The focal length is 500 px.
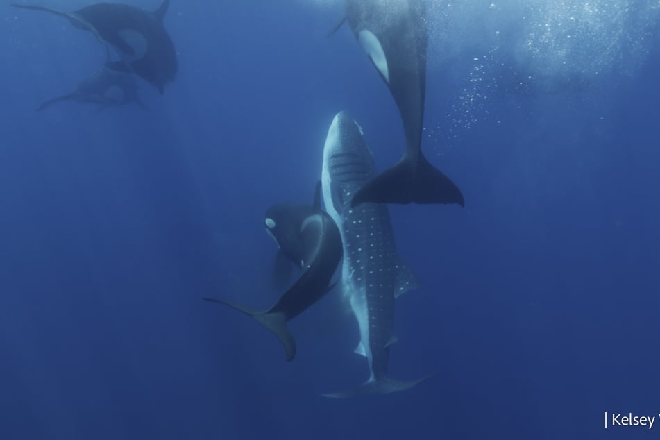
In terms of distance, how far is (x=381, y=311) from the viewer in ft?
19.4

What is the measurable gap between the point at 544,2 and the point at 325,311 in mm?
10102

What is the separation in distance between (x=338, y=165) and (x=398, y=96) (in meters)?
2.68

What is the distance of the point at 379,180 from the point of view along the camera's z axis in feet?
12.7

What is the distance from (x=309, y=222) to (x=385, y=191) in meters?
0.77

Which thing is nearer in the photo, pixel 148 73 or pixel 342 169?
pixel 342 169

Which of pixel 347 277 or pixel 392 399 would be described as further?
pixel 392 399

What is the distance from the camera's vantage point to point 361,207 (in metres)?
5.99

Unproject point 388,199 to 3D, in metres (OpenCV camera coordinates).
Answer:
(0.46, -0.16, 3.97)

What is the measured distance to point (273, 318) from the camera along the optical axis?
11.6ft

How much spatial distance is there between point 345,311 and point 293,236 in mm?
2144

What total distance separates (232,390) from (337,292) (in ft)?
12.5

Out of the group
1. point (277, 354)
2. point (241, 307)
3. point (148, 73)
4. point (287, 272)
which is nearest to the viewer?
point (241, 307)

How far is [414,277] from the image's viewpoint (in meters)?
6.09

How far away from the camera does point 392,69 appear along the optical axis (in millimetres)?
3672

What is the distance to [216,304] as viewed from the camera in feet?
30.8

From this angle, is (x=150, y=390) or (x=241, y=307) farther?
(x=150, y=390)

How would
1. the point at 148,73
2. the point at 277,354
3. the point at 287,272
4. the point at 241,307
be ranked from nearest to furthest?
the point at 241,307
the point at 287,272
the point at 148,73
the point at 277,354

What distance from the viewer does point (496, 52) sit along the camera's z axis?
1227 cm

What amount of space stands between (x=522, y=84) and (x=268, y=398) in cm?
945

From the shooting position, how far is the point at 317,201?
4.44m

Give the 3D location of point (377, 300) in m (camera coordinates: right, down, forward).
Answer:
(0.57, 0.96, 5.94)

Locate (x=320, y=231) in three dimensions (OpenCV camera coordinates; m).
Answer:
(-0.08, 0.09, 4.00)
